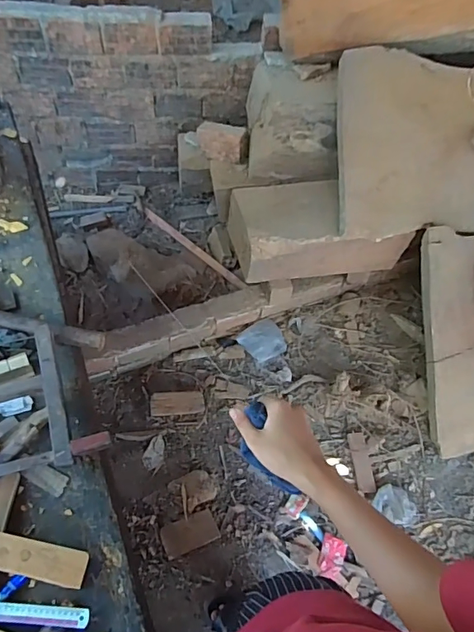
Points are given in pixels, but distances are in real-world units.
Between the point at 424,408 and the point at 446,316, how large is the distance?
0.33 metres

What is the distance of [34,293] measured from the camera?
1077 mm

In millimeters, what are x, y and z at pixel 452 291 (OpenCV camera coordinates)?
(675, -65, 1550)

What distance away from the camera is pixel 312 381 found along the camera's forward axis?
168.4 cm

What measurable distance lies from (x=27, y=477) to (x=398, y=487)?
1162 mm

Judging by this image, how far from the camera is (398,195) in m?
1.57

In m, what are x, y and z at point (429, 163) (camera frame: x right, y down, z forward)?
(0.593, -0.458, 1.585)

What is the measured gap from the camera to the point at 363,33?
1.64m

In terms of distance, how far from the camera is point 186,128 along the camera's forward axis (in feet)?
6.44

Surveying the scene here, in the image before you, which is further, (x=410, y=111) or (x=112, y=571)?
(x=410, y=111)

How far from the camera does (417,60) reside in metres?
1.58

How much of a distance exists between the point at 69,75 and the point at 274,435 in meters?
1.72

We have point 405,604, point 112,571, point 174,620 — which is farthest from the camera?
point 174,620

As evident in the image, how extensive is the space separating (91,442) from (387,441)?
3.656ft

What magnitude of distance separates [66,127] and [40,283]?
3.536 feet

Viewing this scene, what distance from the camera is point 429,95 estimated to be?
1.58 m

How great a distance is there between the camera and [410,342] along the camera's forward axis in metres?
1.82

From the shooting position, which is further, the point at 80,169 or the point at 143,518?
the point at 80,169

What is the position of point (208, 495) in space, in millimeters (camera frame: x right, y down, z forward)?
(-89, 570, 1420)

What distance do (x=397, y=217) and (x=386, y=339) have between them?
1.561ft

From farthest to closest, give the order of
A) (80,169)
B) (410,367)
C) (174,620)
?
(80,169), (410,367), (174,620)

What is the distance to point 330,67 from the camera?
171.2 cm

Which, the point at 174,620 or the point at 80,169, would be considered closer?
the point at 174,620
